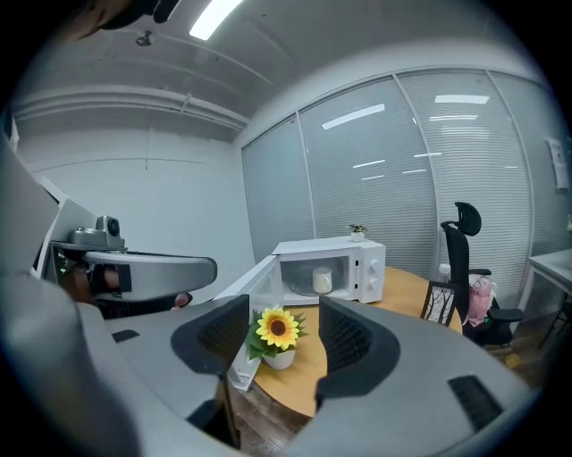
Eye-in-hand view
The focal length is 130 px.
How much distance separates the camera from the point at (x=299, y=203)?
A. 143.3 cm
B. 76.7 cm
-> A. 143.3 cm
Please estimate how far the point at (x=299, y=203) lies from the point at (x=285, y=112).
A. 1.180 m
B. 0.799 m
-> A. 1.180 m
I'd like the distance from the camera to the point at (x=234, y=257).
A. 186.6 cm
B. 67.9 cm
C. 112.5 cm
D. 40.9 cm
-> A. 186.6 cm
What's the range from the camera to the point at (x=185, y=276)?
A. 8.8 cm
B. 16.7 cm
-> A. 8.8 cm
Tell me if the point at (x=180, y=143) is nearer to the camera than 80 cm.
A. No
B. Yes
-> A. No
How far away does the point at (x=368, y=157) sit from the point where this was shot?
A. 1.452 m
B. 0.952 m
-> B. 0.952 m
